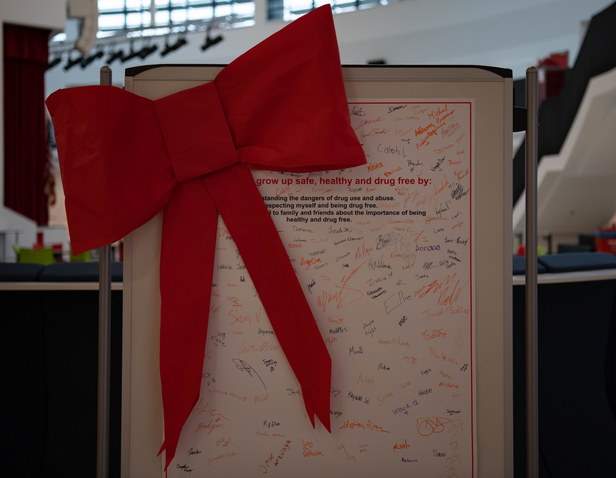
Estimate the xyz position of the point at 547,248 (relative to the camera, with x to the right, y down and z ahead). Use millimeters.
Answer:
(4309, 169, 7879)

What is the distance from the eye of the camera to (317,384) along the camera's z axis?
4.67ft

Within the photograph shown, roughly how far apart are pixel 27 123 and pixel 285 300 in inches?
311

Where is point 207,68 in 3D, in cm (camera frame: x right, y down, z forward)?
(-33, -56, 145)

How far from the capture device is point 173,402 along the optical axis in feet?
4.61

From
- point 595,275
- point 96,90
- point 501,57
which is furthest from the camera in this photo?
point 501,57

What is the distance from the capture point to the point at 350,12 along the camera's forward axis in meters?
11.4

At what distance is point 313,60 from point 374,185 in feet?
1.46

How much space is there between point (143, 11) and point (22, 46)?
20.3 ft

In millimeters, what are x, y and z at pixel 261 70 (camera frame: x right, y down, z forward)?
(-150, -535, 1394)

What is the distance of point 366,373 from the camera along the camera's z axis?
1484mm

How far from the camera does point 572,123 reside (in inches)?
268

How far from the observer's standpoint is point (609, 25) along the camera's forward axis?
564 centimetres

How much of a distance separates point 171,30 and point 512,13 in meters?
8.00

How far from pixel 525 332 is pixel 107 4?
1511cm

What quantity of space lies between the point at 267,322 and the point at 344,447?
0.50 metres

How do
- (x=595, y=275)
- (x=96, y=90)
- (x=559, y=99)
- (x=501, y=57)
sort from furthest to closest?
1. (x=501, y=57)
2. (x=559, y=99)
3. (x=595, y=275)
4. (x=96, y=90)

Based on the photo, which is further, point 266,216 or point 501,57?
point 501,57

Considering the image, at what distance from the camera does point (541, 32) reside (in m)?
9.48

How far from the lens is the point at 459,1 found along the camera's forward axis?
10.4 metres

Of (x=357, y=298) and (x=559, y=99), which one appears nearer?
(x=357, y=298)

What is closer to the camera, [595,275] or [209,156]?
[209,156]

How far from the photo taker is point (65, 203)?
1364 millimetres
